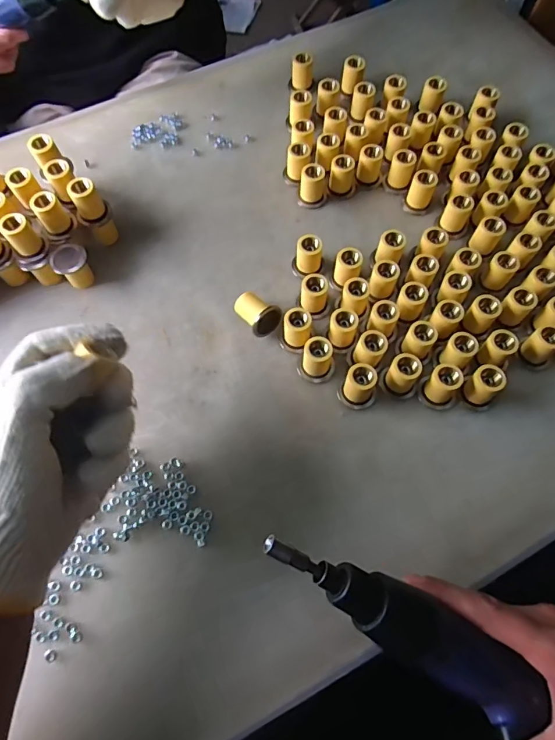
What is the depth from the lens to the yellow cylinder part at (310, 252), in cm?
39.7
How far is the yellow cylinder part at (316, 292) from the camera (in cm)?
38.1
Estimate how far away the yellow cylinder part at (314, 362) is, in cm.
35.6
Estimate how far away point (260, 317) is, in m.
0.369
